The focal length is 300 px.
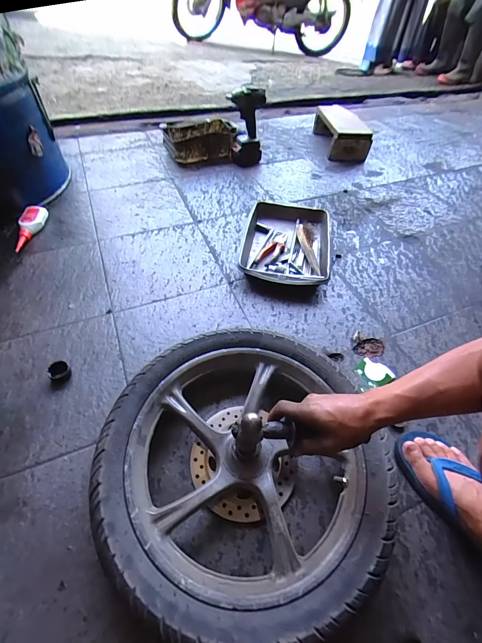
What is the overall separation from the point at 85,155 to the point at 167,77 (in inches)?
53.48

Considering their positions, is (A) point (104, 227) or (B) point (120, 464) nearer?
(B) point (120, 464)

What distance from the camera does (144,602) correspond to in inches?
13.88

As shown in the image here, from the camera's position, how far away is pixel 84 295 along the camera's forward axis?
0.752 meters

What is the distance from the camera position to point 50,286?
0.759 meters

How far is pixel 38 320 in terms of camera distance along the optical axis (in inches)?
27.54

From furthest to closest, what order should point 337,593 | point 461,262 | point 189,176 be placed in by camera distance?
point 189,176
point 461,262
point 337,593

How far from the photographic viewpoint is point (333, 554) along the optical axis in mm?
401

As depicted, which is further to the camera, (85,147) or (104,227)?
(85,147)

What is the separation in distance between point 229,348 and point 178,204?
0.659m

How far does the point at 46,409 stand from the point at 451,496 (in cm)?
71.2

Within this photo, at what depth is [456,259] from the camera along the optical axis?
882 mm

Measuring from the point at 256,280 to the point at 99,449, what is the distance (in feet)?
1.654

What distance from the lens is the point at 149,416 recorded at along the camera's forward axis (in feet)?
1.668

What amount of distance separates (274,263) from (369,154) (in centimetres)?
80.4

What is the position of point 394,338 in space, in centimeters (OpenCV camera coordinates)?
(36.3, 4.0, 70.8)

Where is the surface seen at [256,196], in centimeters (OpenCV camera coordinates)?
(5.5, -44.2, 105.8)

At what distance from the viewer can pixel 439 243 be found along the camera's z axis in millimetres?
927

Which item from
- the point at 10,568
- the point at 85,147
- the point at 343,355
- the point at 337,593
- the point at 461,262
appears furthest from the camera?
the point at 85,147

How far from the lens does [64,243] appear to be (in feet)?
2.836

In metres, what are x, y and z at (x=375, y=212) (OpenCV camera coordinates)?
(0.457, -0.372, 1.022)

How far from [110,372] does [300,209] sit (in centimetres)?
73.0

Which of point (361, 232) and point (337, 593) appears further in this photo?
point (361, 232)
